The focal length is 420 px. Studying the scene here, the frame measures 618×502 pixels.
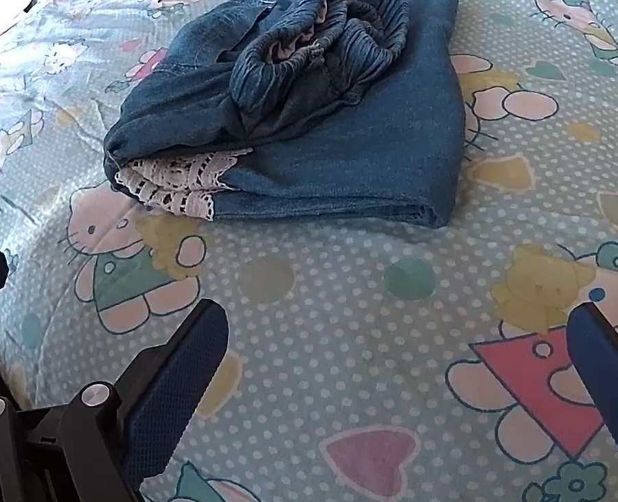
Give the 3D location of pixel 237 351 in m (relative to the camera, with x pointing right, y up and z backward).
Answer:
(-0.030, -0.042, -0.170)

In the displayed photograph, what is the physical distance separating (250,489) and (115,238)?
0.495 ft

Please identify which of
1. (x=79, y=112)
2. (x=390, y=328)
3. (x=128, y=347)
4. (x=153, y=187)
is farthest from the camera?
(x=79, y=112)

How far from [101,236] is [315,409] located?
0.159 m

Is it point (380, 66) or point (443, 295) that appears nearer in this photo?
point (443, 295)

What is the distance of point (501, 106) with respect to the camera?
209 millimetres

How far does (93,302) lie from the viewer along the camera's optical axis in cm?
20.2

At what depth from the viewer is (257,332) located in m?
0.172

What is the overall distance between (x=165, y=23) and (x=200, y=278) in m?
0.331

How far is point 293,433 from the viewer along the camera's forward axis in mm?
146

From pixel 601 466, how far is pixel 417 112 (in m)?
0.177

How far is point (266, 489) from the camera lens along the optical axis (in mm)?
137

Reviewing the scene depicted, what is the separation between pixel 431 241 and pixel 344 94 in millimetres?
98

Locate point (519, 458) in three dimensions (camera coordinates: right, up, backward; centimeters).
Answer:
(6.5, -7.2, -11.5)

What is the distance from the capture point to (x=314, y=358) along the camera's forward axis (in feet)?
0.520

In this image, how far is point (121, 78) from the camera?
34.2cm

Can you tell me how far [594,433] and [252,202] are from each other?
172mm

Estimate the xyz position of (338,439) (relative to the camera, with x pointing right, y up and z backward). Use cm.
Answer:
(0.8, -6.7, -13.9)

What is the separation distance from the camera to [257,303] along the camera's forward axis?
180 millimetres

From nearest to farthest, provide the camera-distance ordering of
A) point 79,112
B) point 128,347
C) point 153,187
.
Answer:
point 128,347 → point 153,187 → point 79,112

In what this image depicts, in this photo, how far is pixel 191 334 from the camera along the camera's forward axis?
100mm

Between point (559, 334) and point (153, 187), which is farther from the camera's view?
point (153, 187)

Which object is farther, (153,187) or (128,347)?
(153,187)
